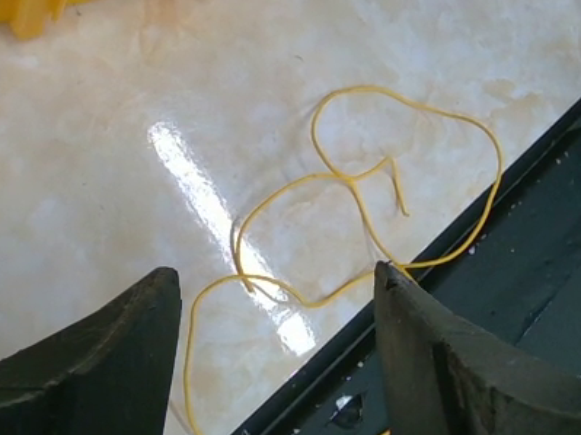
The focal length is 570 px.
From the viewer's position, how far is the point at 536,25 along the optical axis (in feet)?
1.27

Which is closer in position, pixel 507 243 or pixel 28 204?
pixel 28 204

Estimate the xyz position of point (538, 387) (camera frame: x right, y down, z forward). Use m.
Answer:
(0.031, 0.022, 0.073)

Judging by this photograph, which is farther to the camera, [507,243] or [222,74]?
[507,243]

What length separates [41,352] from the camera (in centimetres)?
8.9

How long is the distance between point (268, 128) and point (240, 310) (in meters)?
0.09

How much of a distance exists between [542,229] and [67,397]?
1.150ft

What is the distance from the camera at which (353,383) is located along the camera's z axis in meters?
0.29

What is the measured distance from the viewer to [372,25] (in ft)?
1.04

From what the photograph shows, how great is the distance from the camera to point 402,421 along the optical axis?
116mm

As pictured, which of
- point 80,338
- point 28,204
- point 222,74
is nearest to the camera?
point 80,338

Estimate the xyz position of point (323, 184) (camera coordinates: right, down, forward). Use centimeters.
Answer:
(1.7, -1.7, 29.3)

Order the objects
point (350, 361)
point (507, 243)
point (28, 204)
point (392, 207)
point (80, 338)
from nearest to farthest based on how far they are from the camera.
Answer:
point (80, 338)
point (28, 204)
point (350, 361)
point (392, 207)
point (507, 243)

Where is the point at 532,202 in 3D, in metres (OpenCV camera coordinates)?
(0.154, -0.009, 0.366)

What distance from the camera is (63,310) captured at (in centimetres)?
22.8

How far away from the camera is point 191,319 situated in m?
0.25

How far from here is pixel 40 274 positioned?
225 mm

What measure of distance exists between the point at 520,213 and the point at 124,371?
31.6cm

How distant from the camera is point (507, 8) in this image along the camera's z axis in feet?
1.23

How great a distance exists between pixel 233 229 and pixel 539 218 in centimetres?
21.0

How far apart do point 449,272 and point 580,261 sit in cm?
11.1

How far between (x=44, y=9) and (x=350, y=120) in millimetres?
161

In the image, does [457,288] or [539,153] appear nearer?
[457,288]
